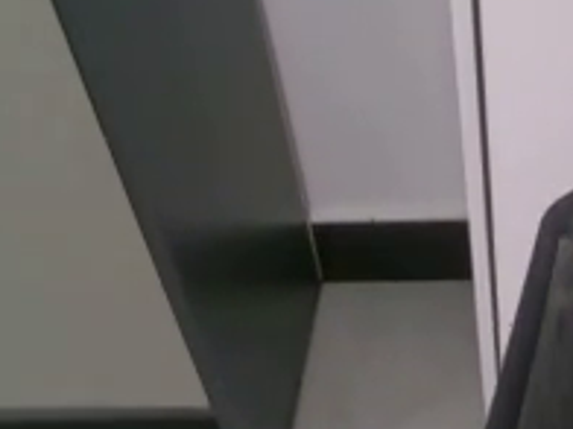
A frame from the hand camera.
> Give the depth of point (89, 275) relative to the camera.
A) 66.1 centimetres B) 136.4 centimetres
A) 66.1 centimetres
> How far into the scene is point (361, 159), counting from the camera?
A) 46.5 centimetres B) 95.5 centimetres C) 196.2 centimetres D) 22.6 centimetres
B) 95.5 centimetres
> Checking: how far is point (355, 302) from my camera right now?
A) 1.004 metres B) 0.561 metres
A) 1.004 metres
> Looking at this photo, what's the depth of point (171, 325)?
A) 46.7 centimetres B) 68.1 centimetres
B) 68.1 centimetres
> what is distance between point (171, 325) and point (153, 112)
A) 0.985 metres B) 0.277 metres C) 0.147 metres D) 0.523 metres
C) 0.147 metres
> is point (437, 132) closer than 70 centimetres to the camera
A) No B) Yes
A) No
